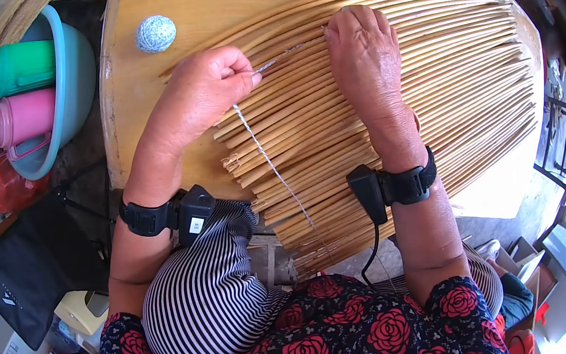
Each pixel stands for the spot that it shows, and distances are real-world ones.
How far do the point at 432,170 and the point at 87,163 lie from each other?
833 millimetres

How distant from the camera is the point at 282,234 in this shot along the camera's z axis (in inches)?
11.62

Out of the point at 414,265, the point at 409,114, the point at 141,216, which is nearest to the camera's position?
the point at 141,216

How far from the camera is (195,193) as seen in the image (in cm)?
20.9

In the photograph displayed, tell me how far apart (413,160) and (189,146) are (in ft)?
0.87

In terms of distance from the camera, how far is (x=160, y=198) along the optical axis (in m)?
0.19

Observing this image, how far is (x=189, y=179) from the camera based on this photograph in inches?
11.43

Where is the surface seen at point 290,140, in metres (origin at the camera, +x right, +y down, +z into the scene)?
(0.009, -0.042, 0.259)

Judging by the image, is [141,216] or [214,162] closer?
[141,216]

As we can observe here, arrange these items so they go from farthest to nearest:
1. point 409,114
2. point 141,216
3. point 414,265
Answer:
point 414,265 > point 409,114 > point 141,216

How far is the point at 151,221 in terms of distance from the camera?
0.613ft

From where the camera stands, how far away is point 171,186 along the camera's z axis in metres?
0.20

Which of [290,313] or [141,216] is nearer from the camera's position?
[141,216]

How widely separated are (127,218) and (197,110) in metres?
0.12

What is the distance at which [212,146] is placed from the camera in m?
0.28

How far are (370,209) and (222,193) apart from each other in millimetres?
194

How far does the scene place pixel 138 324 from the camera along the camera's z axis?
15.0cm

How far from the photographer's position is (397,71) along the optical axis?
0.633 feet

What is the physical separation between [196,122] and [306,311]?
252 millimetres

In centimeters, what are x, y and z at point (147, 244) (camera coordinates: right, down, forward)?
(-14.0, 6.9, 19.8)

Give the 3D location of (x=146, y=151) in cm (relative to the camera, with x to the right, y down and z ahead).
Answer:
(-11.0, -2.2, 15.9)

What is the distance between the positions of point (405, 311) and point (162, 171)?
0.857 feet
